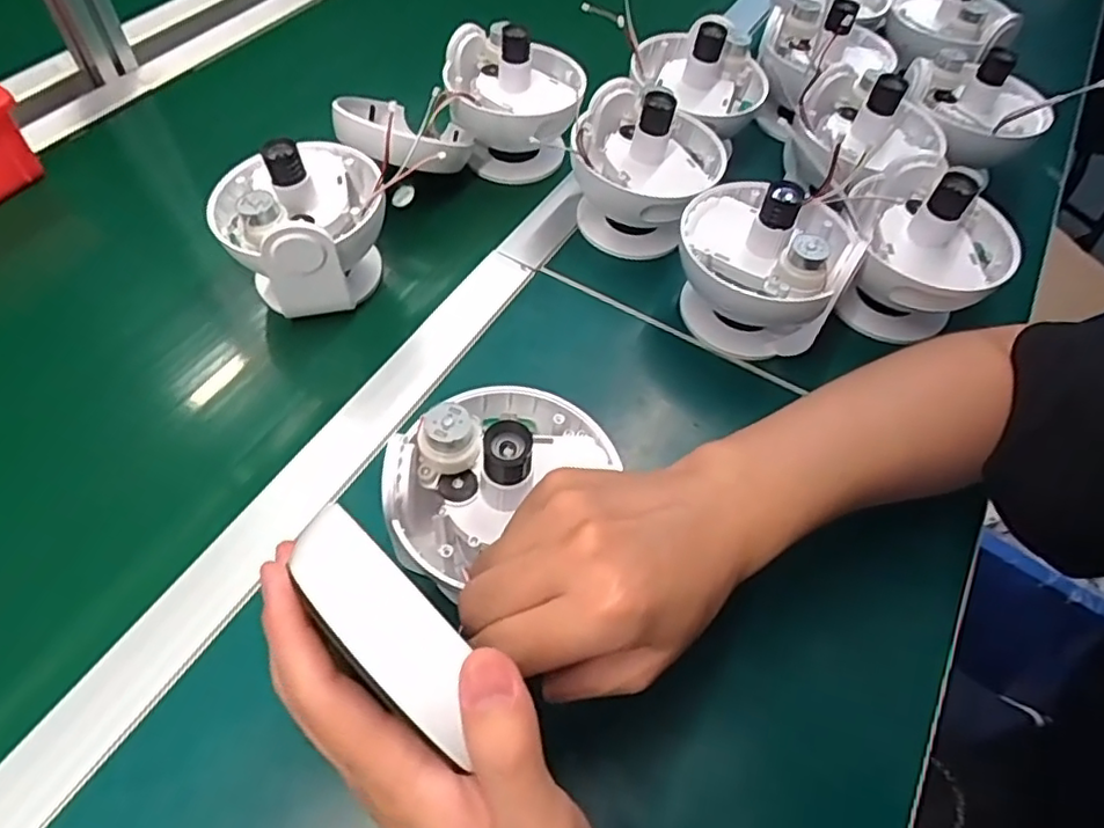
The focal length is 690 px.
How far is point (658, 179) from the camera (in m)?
0.49
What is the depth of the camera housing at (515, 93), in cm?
59.9
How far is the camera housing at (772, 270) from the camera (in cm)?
49.1
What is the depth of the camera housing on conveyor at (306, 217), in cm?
49.0
